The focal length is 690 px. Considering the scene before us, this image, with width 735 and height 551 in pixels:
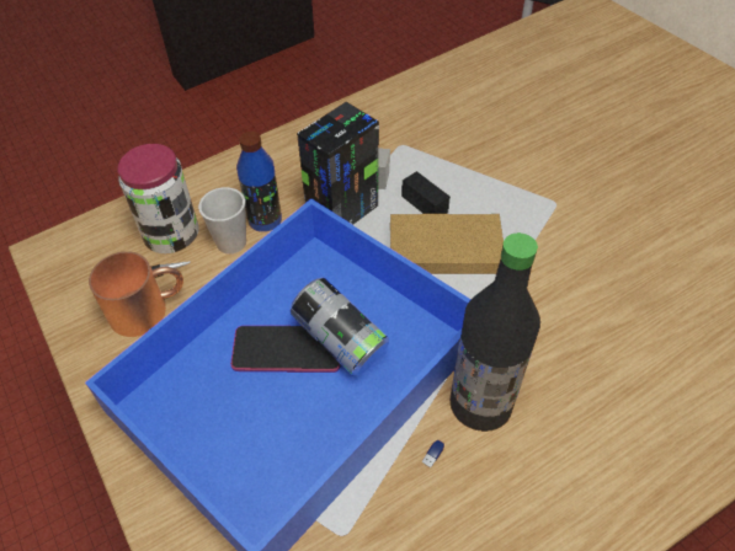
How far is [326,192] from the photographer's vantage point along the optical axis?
3.188ft

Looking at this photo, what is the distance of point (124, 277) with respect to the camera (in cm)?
95.3

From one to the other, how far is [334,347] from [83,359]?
35.3 centimetres

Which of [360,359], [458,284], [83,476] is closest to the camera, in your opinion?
[360,359]

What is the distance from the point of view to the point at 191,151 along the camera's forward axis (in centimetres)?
248.3

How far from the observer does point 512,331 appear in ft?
2.273

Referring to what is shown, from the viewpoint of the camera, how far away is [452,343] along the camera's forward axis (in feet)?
2.748

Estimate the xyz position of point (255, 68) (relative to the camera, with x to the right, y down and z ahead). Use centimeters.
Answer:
(-45.9, -85.3, 279.1)

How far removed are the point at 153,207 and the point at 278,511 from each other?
445mm

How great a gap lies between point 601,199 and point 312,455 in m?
0.593

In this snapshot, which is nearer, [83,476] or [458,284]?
[458,284]

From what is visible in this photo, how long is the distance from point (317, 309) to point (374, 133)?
268 mm

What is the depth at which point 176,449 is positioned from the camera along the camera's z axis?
829mm

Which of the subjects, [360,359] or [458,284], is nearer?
[360,359]

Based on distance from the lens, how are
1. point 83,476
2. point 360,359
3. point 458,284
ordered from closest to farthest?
point 360,359 < point 458,284 < point 83,476

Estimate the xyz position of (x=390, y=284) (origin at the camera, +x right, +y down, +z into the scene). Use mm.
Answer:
(32, 13, 976)

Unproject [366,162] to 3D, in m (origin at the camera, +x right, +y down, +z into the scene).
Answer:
(-0.002, -0.160, 0.983)

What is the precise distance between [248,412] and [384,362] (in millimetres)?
188

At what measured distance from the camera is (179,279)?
934mm

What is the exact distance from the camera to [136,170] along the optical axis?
3.028 ft

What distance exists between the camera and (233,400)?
871 millimetres

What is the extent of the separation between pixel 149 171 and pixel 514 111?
2.098 feet
